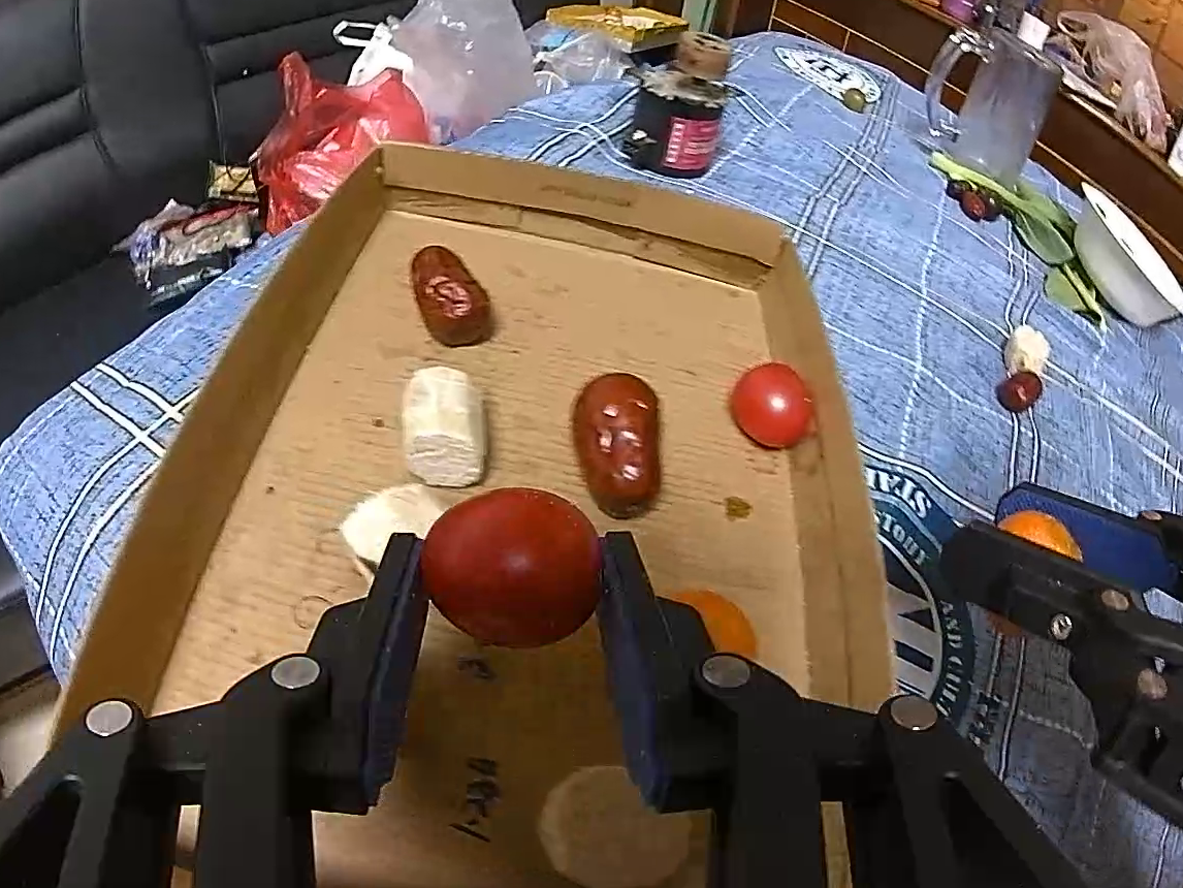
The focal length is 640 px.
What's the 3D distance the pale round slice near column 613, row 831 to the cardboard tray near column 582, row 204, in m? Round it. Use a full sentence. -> The vector from the pale round slice near column 613, row 831 to the cardboard tray near column 582, row 204 has a length of 0.25 m.
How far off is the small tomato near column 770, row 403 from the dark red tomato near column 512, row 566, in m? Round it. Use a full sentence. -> As the crow flies, the dark red tomato near column 512, row 566 to the small tomato near column 770, row 403 is 0.15 m.
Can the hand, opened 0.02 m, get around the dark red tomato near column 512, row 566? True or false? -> False
